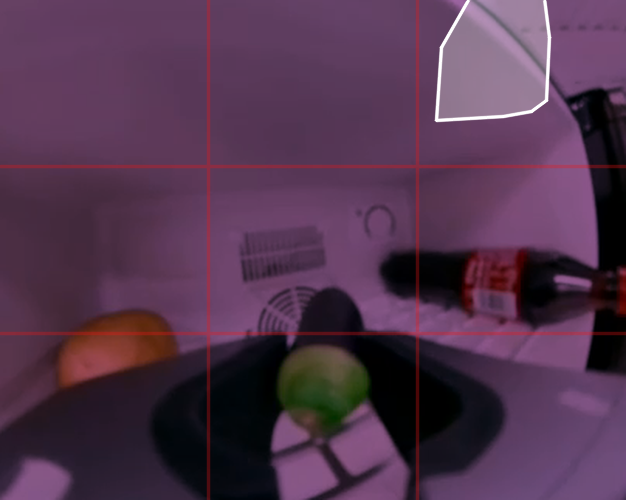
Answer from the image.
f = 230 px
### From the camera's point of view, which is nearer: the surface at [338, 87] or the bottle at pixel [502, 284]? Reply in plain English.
The nearer one is the surface at [338, 87].

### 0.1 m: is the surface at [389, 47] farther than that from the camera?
Nope

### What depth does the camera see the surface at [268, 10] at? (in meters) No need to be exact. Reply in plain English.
It's about 0.04 m away.

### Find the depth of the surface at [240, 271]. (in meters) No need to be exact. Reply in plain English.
Approximately 0.21 m.

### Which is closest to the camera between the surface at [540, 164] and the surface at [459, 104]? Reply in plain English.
The closer one is the surface at [459, 104].

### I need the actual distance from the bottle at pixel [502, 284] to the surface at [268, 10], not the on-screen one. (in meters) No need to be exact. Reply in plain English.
0.20 m or so.

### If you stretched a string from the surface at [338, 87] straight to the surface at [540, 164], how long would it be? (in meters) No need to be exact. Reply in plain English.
~0.19 m

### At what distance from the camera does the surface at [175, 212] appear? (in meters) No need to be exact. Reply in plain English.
Depth: 0.19 m.

